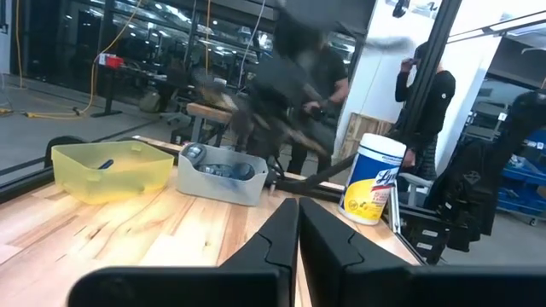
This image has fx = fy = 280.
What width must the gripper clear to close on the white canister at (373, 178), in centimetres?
10.8
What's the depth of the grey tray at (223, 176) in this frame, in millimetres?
643
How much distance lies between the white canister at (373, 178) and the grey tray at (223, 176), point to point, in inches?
14.0
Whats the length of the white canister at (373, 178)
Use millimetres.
220
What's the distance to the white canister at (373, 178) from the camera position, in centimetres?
66.3
